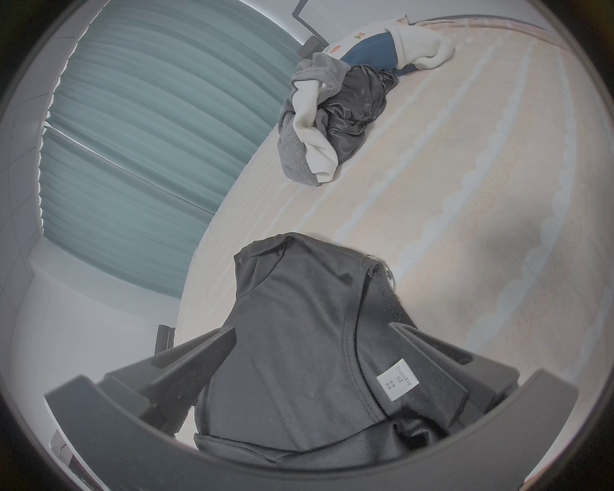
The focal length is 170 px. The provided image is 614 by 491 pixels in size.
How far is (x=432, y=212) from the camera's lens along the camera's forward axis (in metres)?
0.12

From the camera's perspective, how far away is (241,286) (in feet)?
0.96

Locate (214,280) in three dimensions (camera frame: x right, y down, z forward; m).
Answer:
(-0.310, 0.116, 0.510)

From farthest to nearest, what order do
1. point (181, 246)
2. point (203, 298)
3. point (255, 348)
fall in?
1. point (181, 246)
2. point (203, 298)
3. point (255, 348)

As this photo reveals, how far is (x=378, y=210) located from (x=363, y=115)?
170 millimetres

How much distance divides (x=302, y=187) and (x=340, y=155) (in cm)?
9.6

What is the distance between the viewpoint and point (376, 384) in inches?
3.86

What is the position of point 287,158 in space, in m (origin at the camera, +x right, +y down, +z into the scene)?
(-0.031, -0.140, 0.245)

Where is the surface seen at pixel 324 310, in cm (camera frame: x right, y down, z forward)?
(1.7, 6.4, 15.8)

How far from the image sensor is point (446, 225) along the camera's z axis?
108 mm

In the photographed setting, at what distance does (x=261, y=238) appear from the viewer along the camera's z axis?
336 millimetres

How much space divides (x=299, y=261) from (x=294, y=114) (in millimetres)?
268

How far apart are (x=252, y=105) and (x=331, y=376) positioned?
1634 mm

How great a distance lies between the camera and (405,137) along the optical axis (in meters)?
0.17

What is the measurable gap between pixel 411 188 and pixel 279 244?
171mm

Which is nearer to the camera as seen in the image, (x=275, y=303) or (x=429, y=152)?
(x=429, y=152)

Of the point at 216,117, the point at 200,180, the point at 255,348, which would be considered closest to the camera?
the point at 255,348

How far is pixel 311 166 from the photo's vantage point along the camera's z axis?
9.27 inches

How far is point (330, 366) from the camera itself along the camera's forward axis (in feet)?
0.43

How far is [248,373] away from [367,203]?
11.19 inches

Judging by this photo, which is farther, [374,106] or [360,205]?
[374,106]

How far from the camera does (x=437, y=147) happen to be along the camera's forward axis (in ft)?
0.43

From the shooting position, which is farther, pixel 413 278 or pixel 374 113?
pixel 374 113
